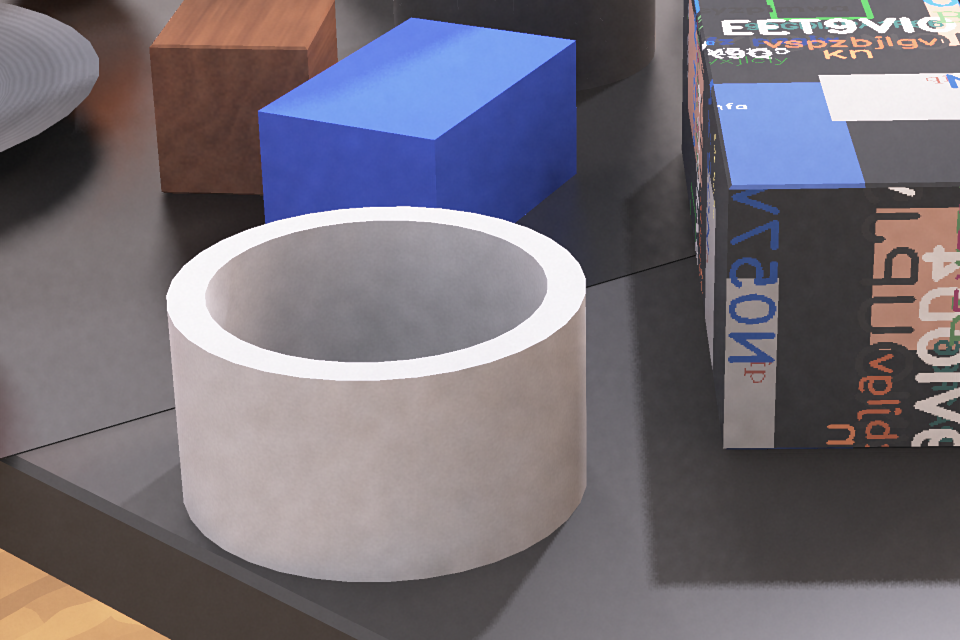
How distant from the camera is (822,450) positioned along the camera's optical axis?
1.883 feet

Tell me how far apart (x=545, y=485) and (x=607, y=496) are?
0.026 m

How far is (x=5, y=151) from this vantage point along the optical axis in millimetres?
761

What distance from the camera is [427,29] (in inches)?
28.66

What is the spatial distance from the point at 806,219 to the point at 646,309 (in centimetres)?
10.4

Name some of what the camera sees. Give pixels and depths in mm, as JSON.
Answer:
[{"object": "block", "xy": [426, 125], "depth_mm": 655}]

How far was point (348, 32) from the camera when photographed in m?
0.857

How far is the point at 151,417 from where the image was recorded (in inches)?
23.51

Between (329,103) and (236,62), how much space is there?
0.046m

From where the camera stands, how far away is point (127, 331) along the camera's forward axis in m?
0.641

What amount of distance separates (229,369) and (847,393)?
0.146 meters

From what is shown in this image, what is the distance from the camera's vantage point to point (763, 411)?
0.569 m

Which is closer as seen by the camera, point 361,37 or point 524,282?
point 524,282

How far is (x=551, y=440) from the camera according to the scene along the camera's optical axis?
1.748ft

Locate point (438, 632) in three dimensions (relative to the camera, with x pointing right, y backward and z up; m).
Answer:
(-0.009, -0.507, -0.064)

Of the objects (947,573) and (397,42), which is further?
(397,42)

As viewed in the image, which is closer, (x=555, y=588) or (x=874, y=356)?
(x=555, y=588)

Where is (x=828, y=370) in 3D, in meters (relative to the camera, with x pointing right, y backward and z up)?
(0.080, -0.564, -0.012)
